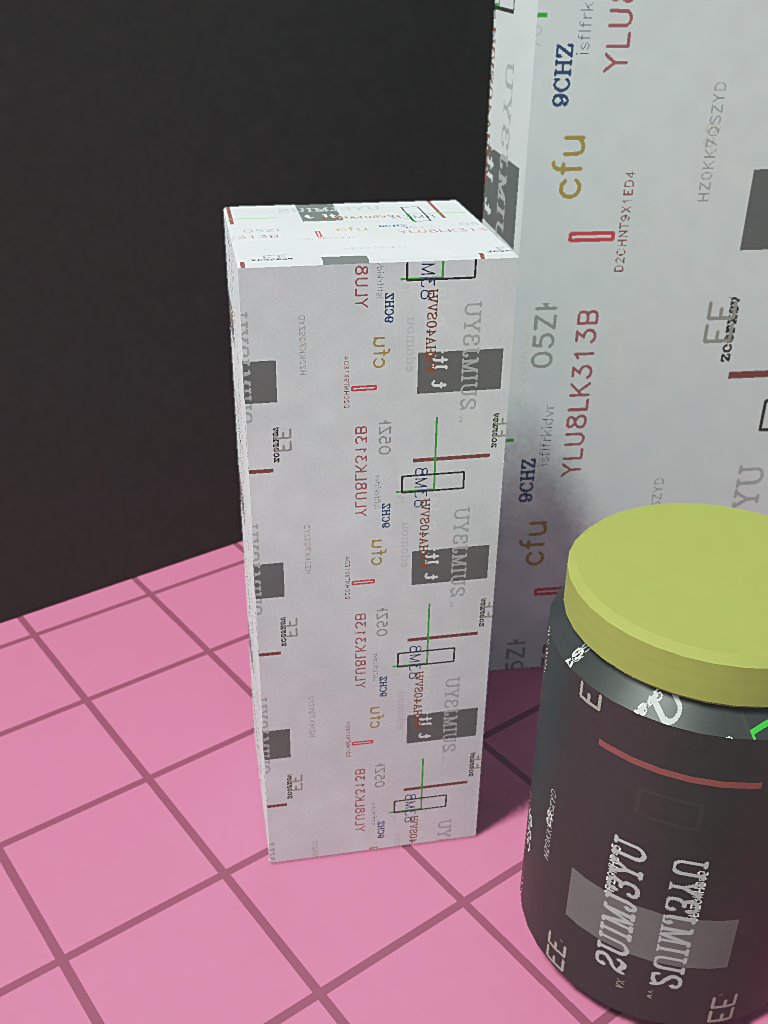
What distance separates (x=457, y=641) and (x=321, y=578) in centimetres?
5.0

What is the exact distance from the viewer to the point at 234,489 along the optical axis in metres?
0.526

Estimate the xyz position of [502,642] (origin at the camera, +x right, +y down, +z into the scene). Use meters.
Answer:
(0.050, 0.055, 0.442)

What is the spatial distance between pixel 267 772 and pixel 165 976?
66 millimetres

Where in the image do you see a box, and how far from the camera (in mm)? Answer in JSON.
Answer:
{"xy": [369, 510], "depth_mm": 296}

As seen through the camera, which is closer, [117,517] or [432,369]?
[432,369]

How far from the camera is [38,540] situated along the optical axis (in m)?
0.470

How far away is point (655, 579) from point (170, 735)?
219 mm

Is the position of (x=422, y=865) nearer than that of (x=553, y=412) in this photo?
Yes

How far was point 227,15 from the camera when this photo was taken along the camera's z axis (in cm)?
42.9

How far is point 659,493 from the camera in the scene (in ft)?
1.370

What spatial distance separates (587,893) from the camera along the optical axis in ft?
0.951

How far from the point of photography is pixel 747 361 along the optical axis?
1.296 feet

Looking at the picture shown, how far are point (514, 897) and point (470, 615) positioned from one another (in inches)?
3.87

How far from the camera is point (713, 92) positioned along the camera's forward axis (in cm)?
34.6

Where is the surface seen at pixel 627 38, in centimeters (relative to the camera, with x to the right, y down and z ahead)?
(7.7, -15.0, 33.4)

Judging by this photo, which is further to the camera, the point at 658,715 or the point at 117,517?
the point at 117,517

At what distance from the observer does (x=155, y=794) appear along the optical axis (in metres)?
0.382
